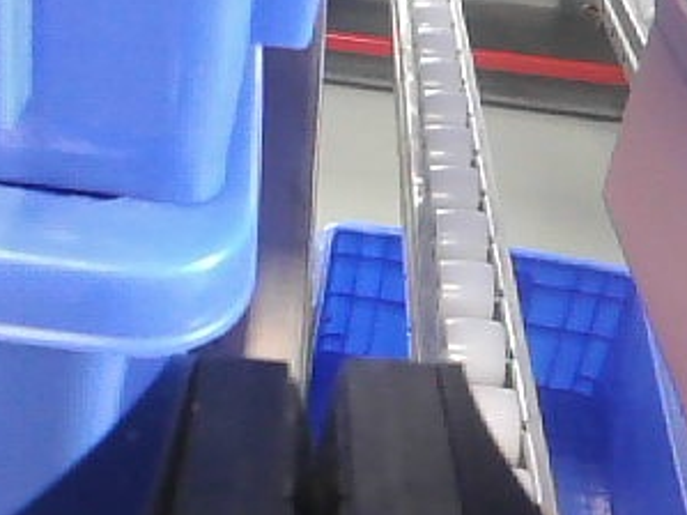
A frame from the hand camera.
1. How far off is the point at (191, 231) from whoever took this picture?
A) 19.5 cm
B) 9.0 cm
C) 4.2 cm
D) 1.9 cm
A
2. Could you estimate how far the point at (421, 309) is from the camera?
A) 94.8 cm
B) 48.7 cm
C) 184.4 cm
B
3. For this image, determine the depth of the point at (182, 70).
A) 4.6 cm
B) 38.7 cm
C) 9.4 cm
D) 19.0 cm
D
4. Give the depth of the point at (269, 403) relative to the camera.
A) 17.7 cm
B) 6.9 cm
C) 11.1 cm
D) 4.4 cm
C
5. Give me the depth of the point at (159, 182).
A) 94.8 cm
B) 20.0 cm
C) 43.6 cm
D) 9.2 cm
B
